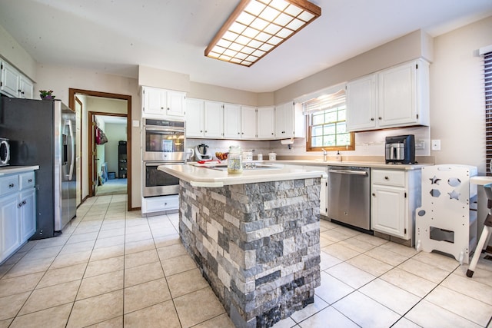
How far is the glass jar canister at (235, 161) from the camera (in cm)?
136.0
